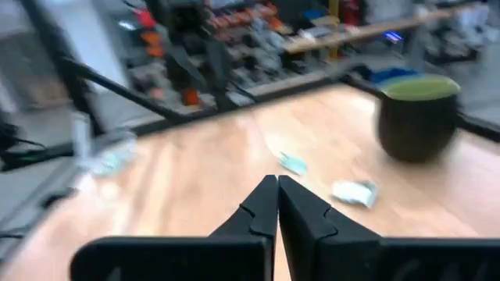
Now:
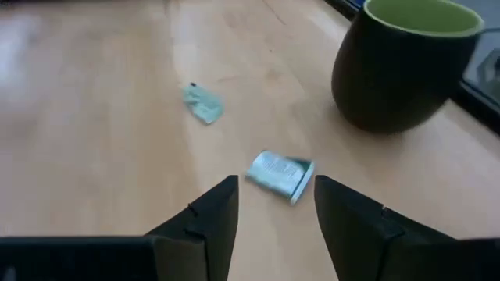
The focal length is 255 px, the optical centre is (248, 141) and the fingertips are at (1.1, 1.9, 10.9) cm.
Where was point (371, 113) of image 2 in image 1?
[409, 150]
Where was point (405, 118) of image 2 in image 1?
[434, 149]
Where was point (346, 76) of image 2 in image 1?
[387, 133]
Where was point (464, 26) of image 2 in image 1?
[448, 91]
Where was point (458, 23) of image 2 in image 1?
[446, 89]
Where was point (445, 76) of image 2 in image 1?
[448, 118]
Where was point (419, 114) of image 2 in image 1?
[439, 142]
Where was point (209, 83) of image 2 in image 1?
[294, 153]
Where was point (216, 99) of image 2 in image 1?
[301, 161]
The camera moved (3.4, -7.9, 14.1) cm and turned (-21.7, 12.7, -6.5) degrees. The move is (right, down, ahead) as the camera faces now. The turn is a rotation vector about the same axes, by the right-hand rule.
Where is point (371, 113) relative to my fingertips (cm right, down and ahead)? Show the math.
Same point in image 1: (409, 150)
Lens distortion: small
Corrected for the turn = (409, 150) rotated by (21.7, -12.7, 6.5) degrees = (347, 69)
Disparity in y = 69 − 113 = -44 px
Pixels from centre = 69 − 141 = -72 px
Depth = (focal length × move down − pixels from centre × move ahead) / disparity = (255 × (-7.9) − (-72) × 14.1) / (-44) = (-2014.5 − (-1015.2)) / (-44) = -999.3 / (-44) = 22.7 cm
Right of the camera = (x − centre x) × depth / focal length = (371 − 248) × 22.7 / 255 = 10.9 cm
Down from the camera = (y − centre y) × depth / focal length = (113 − 141) × 22.7 / 255 = -2.5 cm
Offset = (right, down, depth) − fingertips = (10.9, -2.5, 22.7) − (1.1, 1.9, 10.9) = (9.8, -4.4, 11.8) cm
Would closing now pinch that exact spot? no
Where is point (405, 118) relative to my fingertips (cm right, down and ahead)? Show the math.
Same point in image 1: (434, 149)
Lens distortion: small
Corrected for the turn = (434, 149) rotated by (21.7, -12.7, 6.5) degrees = (367, 71)
Disparity in y = 71 − 118 = -47 px
Pixels from centre = 71 − 141 = -70 px
Depth = (focal length × move down − pixels from centre × move ahead) / disparity = (255 × (-7.9) − (-70) × 14.1) / (-47) = (-2014.5 − (-987)) / (-47) = -1027.5 / (-47) = 21.9 cm
Right of the camera = (x − centre x) × depth / focal length = (405 − 248) × 21.9 / 255 = 13.5 cm
Down from the camera = (y − centre y) × depth / focal length = (118 − 141) × 21.9 / 255 = -2.0 cm
Offset = (right, down, depth) − fingertips = (13.5, -2.0, 21.9) − (1.1, 1.9, 10.9) = (12.4, -3.9, 11.0) cm
Would closing now pinch that exact spot? no
